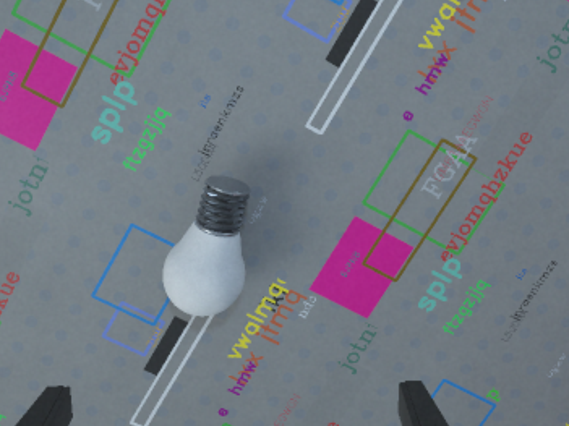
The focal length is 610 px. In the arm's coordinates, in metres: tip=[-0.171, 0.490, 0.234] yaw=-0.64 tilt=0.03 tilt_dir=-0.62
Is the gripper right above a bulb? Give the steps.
Bulb: at (209, 251)
Going straight down, the gripper lands at: (248, 158)
Error right in the picture ≈ -0.021 m
Error up in the picture ≈ -0.041 m
Picture right, in the arm's axes = (cos(yaw), sin(yaw)) = (cos(-0.64), sin(-0.64)) = (0.802, -0.597)
Picture up, in the arm's axes = (-sin(yaw), cos(yaw)) = (0.597, 0.802)
Move = error right × picture right + error up × picture up = -0.021 × (0.802, -0.597) + (-0.041) × (0.597, 0.802) = (-0.041, -0.020) m
Goal = tip + move = (-0.171, 0.490) + (-0.041, -0.020) = (-0.212, 0.470) m
Length of the move = √((-0.041)² + (-0.020)²) = 0.046 m
Lined up (within 0.02 m)? 0.046 ≥ 0.02, so no
